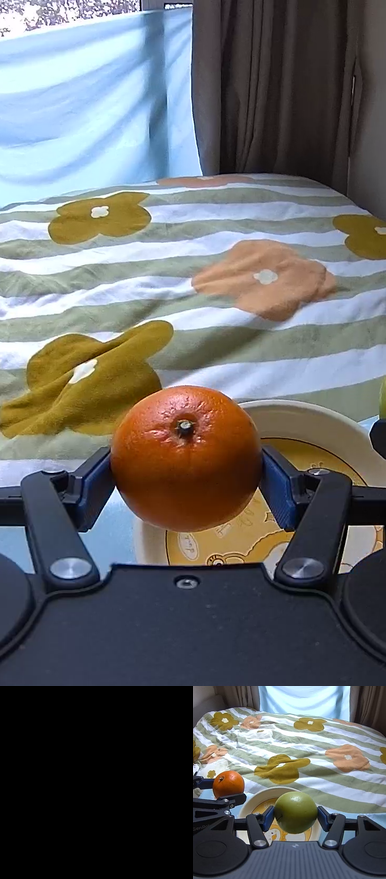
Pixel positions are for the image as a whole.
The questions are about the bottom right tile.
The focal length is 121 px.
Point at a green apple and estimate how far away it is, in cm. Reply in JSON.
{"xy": [295, 812], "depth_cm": 11.9}
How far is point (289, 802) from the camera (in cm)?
12.5
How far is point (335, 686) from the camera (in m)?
0.97
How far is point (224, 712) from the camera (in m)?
1.02
